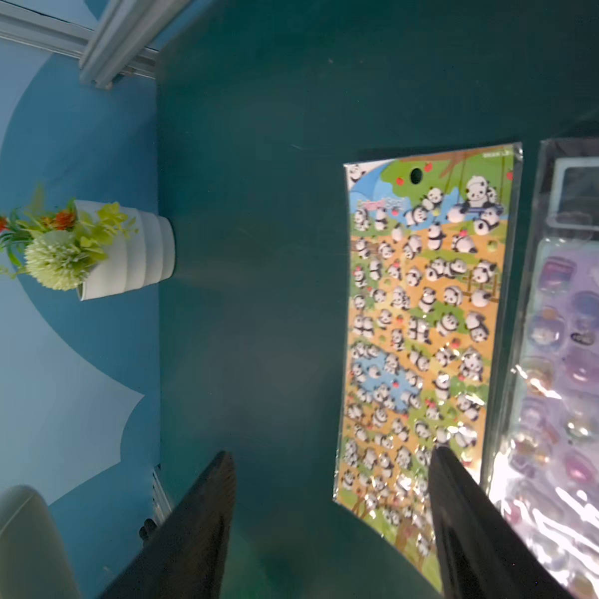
I need to move sideways to line up with the white ribbed flower pot located at x=138, y=265, and the move is 25.3 cm left.
Only counting the approach direction, the white ribbed flower pot located at x=138, y=265 is forward of the fingertip plane by 36.0 cm.
